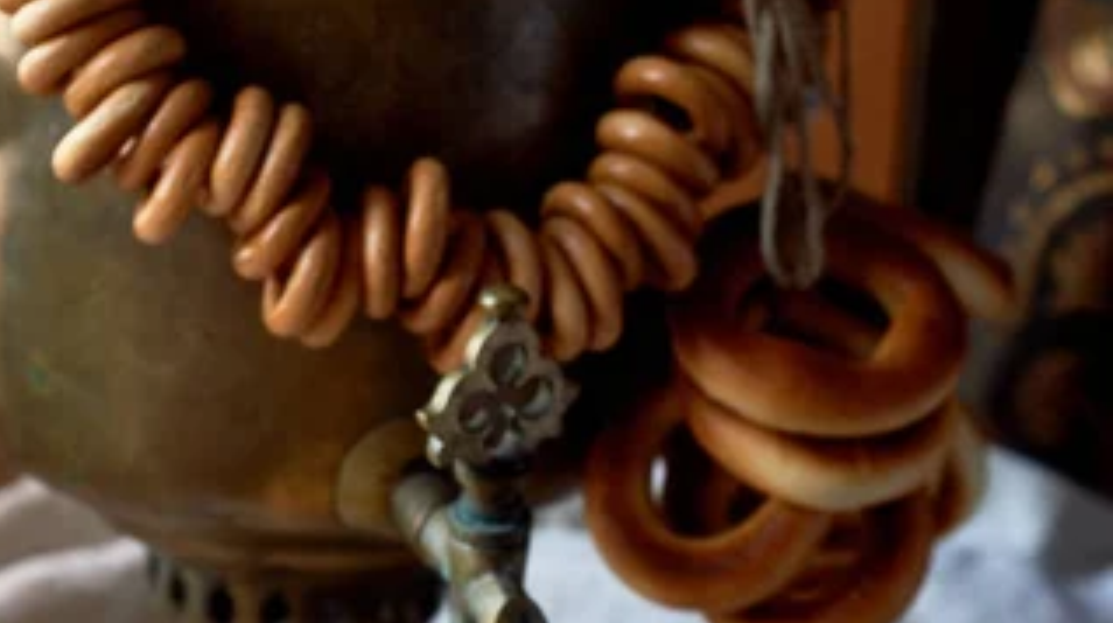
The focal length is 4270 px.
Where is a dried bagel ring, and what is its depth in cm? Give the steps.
Pixel: (806, 369)
Opposite edges: (673, 320), (964, 348)
Size in the image = sqrt((964 - 673)^2 + (348 - 320)^2) = 292 px
Physical size ≈ 8.0 cm
Depth = focal length * physical size / size in the image = 4270 * 8.0 / 292 = 117.0 cm
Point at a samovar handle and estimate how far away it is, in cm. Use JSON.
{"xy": [491, 509], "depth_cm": 112.0}
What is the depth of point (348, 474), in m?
1.201
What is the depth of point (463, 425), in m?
1.087
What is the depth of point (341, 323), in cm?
114.9
